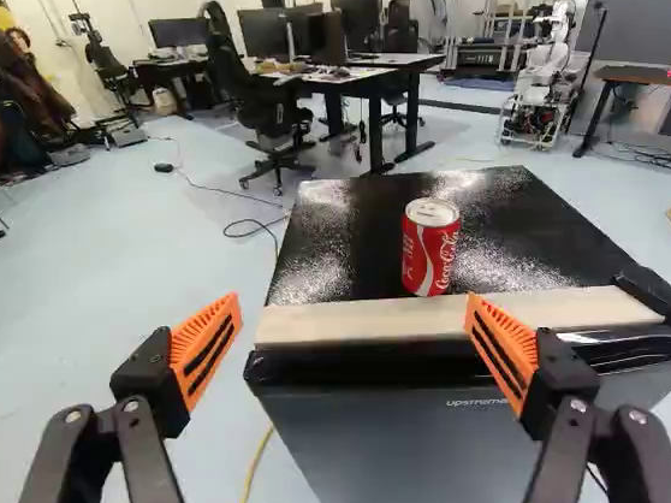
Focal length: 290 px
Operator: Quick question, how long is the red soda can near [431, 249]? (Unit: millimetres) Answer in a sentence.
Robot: It comes to about 113 mm.
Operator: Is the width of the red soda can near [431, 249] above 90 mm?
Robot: nope
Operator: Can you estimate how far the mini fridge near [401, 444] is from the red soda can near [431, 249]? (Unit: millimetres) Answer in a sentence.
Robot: They're about 267 mm apart.
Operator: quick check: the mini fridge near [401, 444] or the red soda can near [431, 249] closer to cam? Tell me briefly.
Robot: Looks like the red soda can.
